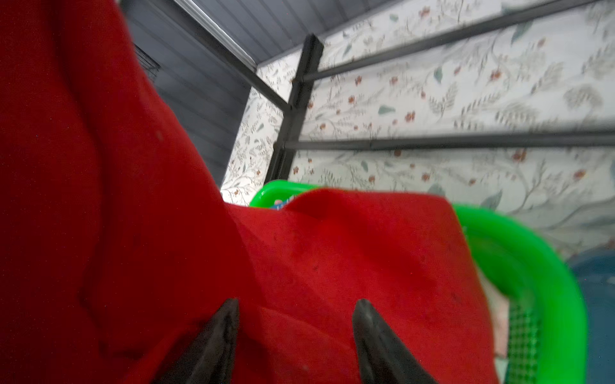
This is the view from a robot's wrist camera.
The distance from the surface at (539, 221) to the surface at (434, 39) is 28 cm.
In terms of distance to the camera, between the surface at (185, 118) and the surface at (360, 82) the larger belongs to the surface at (185, 118).
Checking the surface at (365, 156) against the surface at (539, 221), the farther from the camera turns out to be the surface at (365, 156).
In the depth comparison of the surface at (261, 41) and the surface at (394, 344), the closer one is the surface at (394, 344).
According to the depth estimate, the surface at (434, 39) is 34 cm from the camera.
